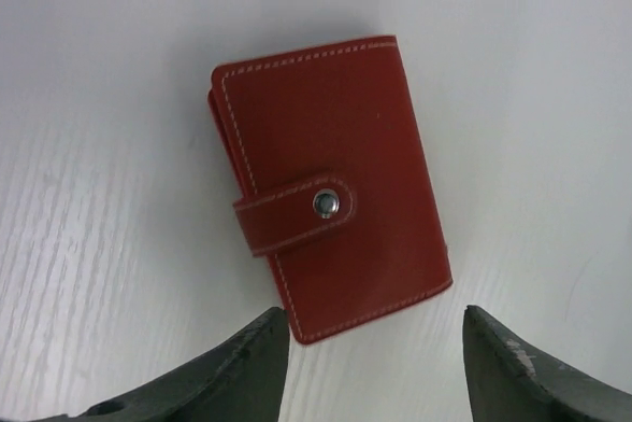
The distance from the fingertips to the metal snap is 47 mm.
